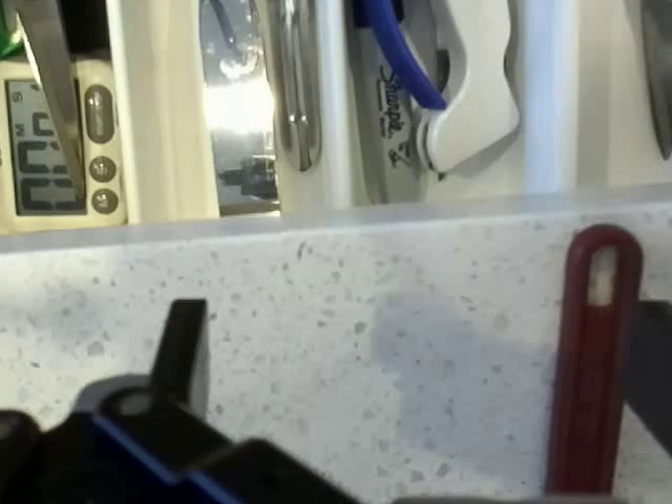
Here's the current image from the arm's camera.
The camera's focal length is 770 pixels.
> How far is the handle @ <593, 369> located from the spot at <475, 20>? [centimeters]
17.4
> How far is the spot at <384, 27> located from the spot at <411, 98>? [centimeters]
3.5
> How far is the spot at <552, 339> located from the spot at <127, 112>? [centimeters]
20.3
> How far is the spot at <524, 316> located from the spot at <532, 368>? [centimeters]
1.6
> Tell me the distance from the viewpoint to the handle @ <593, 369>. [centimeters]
23.3
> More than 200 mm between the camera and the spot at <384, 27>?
yes
